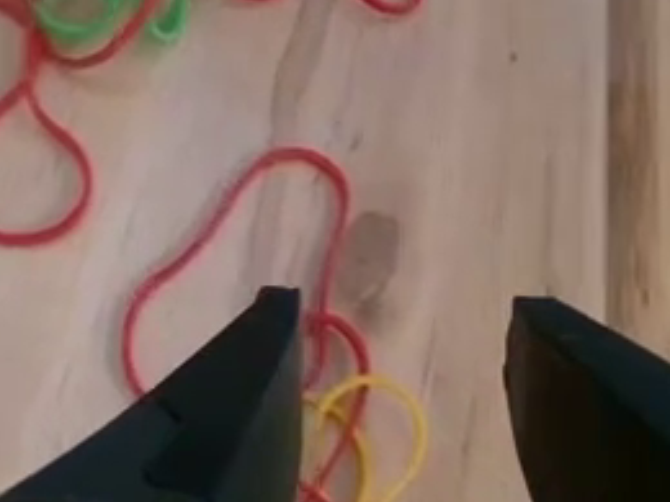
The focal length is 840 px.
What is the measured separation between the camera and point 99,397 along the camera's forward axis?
18.6 cm

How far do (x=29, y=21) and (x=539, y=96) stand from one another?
0.146 m

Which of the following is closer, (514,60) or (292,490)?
(292,490)

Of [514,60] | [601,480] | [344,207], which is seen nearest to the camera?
[601,480]

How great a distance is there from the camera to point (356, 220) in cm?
21.6

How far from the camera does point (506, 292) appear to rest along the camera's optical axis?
0.217 m

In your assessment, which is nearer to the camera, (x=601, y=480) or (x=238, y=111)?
(x=601, y=480)

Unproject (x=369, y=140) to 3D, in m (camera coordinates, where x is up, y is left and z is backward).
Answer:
(0.031, -0.010, -0.227)

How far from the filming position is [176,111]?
219 mm

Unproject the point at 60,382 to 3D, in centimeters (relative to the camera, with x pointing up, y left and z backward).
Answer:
(-2.8, 6.0, -18.6)

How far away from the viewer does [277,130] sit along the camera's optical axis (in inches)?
8.76

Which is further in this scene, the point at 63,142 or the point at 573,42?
the point at 573,42

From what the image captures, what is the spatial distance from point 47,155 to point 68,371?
55mm

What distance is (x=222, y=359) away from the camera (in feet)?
0.275

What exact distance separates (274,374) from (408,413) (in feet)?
0.402

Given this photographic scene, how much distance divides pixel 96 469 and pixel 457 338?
6.04 inches

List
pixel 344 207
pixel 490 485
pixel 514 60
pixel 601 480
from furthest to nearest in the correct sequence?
pixel 514 60 → pixel 344 207 → pixel 490 485 → pixel 601 480

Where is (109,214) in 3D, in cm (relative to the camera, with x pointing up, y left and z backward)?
(0.9, 5.5, -20.4)

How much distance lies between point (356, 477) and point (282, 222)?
6.4cm

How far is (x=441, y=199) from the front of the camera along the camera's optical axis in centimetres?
22.4

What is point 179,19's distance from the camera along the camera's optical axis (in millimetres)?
229

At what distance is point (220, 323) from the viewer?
0.651 ft

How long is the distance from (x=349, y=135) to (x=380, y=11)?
0.046 m
